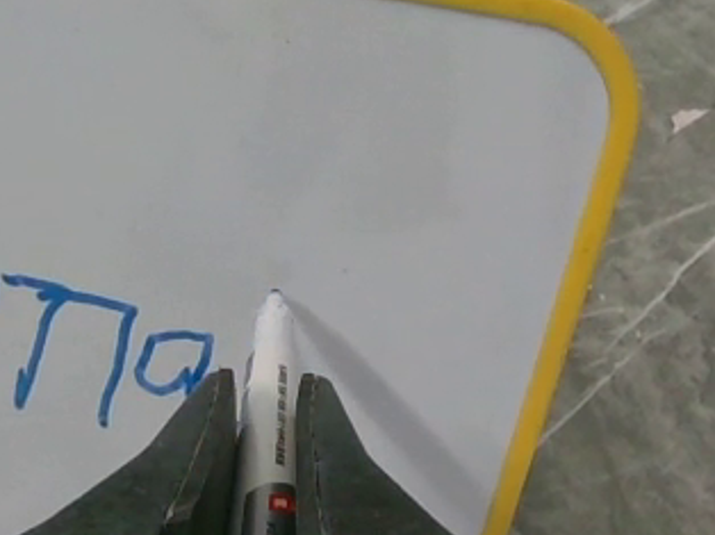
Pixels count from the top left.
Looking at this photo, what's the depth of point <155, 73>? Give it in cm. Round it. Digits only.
19
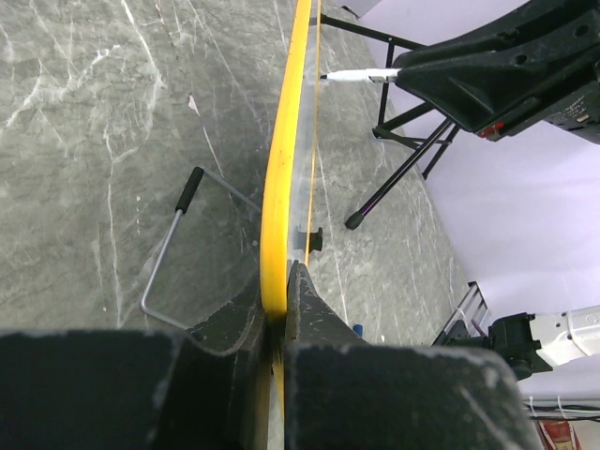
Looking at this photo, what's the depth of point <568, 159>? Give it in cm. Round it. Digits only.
72
